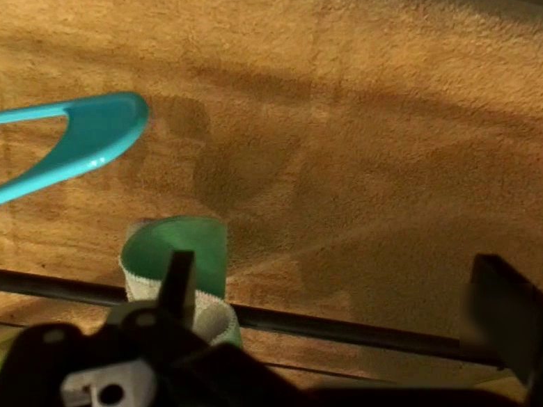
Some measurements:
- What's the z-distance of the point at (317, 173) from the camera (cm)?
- roughly 43.6 centimeters
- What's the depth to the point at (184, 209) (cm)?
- roughly 45.5 centimeters
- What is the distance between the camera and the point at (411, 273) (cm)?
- roughly 48.5 centimeters
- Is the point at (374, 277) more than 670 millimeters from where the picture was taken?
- no
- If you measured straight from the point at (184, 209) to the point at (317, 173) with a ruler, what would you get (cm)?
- roughly 12.1 centimeters
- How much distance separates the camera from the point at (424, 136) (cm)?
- roughly 42.0 centimeters
